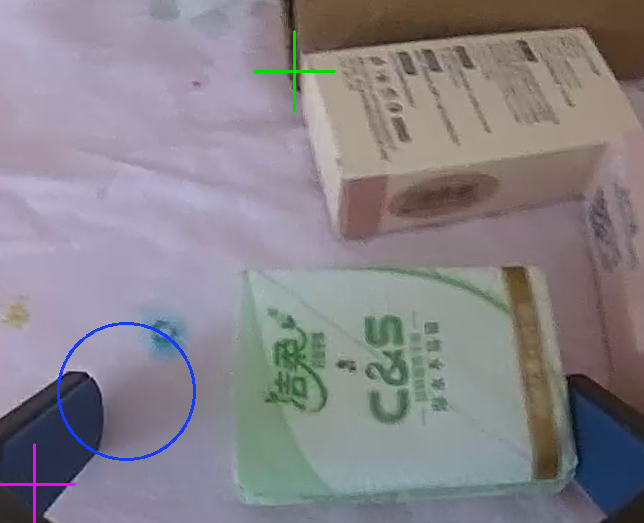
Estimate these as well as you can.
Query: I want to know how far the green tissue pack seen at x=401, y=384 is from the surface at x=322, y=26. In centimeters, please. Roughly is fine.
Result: 9 centimeters
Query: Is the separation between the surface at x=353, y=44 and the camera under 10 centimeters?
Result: no
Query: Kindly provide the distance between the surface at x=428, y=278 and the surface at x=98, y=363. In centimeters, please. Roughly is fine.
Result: 7 centimeters
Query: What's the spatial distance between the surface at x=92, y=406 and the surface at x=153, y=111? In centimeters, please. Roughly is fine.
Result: 9 centimeters
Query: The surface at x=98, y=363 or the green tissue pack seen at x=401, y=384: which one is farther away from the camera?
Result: the surface at x=98, y=363
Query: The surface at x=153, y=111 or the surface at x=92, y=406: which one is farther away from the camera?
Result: the surface at x=153, y=111
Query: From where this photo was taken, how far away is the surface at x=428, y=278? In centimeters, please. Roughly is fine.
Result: 15 centimeters
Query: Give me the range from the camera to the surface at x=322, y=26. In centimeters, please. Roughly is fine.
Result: 18 centimeters
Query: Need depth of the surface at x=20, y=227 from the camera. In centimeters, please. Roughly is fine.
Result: 18 centimeters
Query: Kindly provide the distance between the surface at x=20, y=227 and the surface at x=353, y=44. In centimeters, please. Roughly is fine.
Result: 10 centimeters
